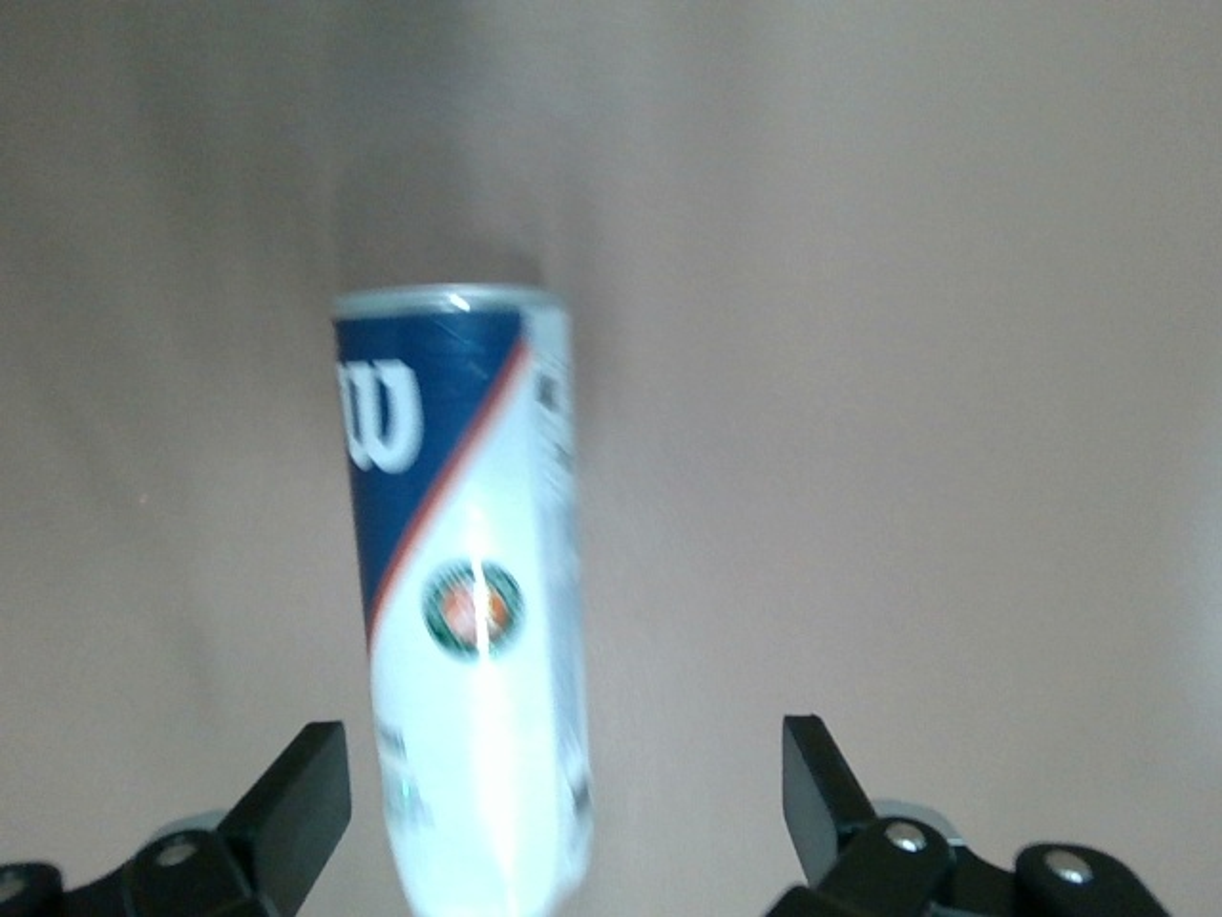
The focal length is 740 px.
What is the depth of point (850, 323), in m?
0.302
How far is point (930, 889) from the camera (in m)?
0.094
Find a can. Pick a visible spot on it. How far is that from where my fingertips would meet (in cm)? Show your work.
Where the fingertips would meet: at (566, 730), depth ≈ 16.4 cm
Can: at (455, 381), depth ≈ 18.8 cm
Forward = object depth − fingertip depth = 18.8 − 16.4 = 2.4 cm
Right of the fingertips ≈ -3.0 cm
Down from the fingertips ≈ -8.0 cm
Total distance = √(forward² + right² + down²) = √(2.4² + (-3.0)² + (-8.0)²) = 8.9 cm
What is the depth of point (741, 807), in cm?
33.3
